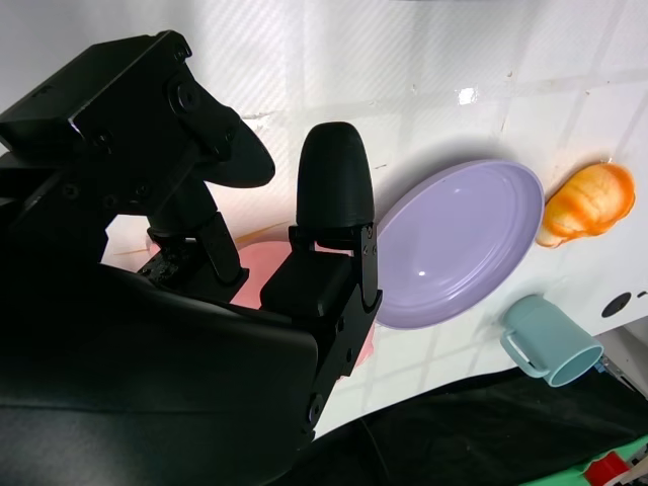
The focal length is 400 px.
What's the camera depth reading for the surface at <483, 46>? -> 11.0 inches
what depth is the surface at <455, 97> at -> 11.7 inches
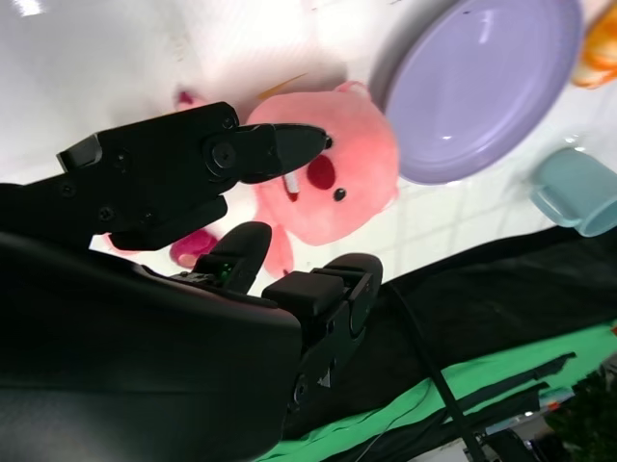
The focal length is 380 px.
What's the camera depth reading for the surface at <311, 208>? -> 10.7 inches
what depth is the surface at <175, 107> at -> 11.0 inches
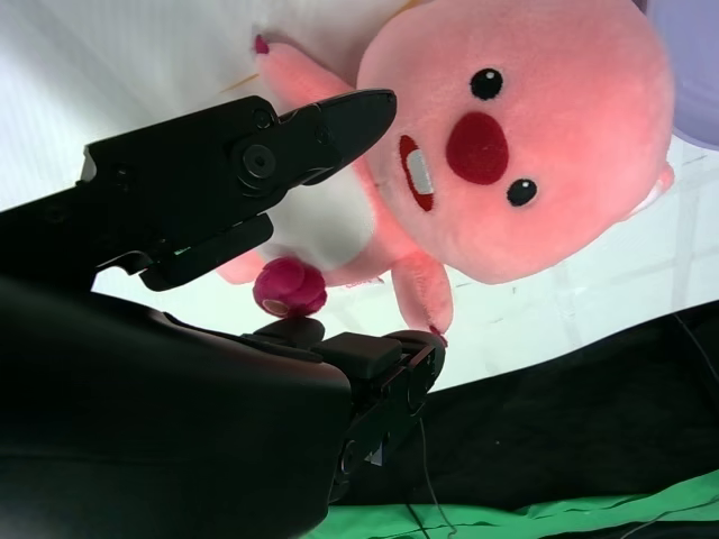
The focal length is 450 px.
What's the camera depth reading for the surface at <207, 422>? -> 2.5 inches
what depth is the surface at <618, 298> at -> 15.6 inches
